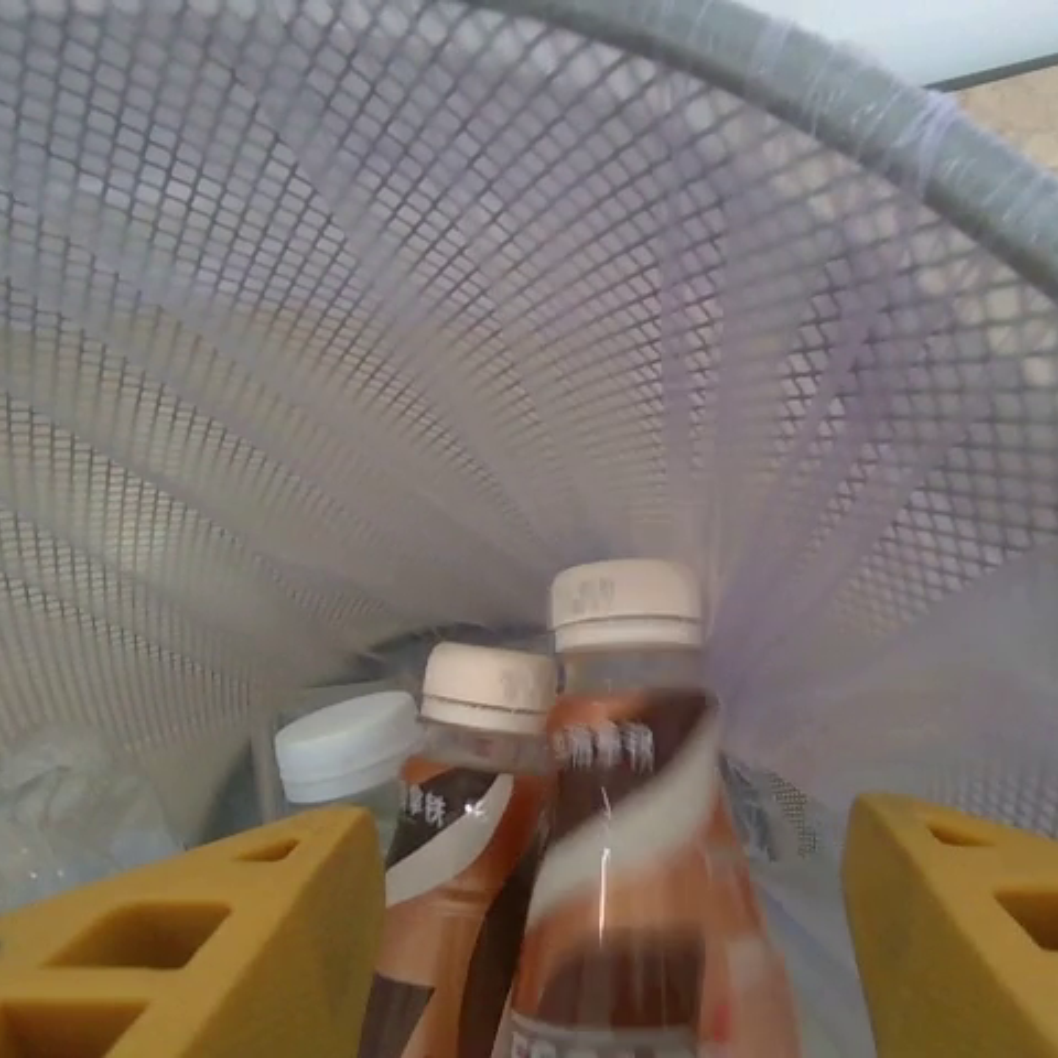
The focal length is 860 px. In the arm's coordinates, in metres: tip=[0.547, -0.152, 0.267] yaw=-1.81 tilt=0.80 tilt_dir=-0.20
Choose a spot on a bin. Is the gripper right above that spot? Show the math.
Bin: pixel (1050, 221)
Spot straight below the gripper: (619, 834)
Error right in the image: about 0.039 m
Error up in the image: about 0.049 m
Image right, in the arm's axes = (cos(yaw), sin(yaw)) = (cos(-1.81), sin(-1.81)) = (-0.237, -0.972)
Image up, in the arm's axes = (-sin(yaw), cos(yaw)) = (0.972, -0.237)
Move = error right * image right + error up * image up = 0.039 * (-0.237, -0.972) + 0.049 * (0.972, -0.237) = (0.038, -0.050) m
Target = tip + move = (0.547, -0.152) + (0.038, -0.050) = (0.585, -0.202) m
Length of the move = sqrt(0.038^2 + (-0.050)^2) = 0.063 m
Lined up (within 0.02 m)? 0.063 >= 0.02, so no
